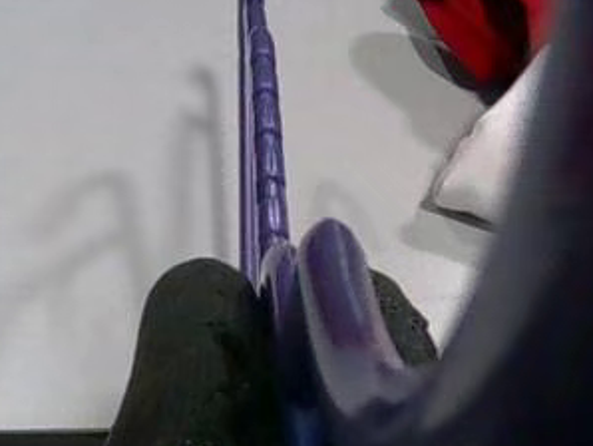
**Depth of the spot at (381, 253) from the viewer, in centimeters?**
The camera is separated from the spot at (381, 253) by 24.6 cm.

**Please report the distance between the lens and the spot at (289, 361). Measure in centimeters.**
The z-distance from the camera to the spot at (289, 361) is 7.4 cm.

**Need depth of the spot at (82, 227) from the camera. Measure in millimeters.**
The spot at (82, 227) appears at a camera distance of 235 mm.

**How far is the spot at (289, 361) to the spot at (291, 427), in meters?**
The estimated distance from the spot at (291, 427) to the spot at (289, 361) is 0.007 m.

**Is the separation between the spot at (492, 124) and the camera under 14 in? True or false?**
True.

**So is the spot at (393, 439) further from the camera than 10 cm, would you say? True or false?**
False.

